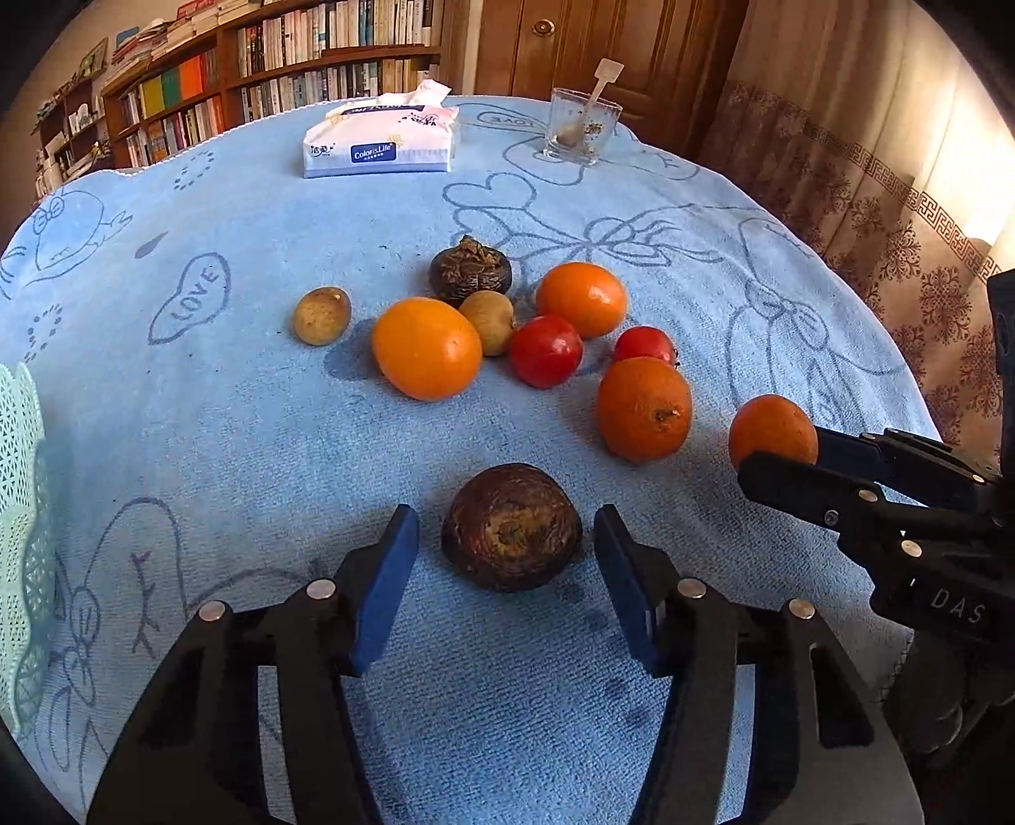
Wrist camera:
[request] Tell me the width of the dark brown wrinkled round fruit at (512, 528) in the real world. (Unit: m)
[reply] 0.038 metres
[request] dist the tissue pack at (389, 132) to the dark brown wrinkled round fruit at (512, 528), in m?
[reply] 0.299 metres
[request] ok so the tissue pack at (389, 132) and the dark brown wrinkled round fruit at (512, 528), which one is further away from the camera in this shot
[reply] The tissue pack
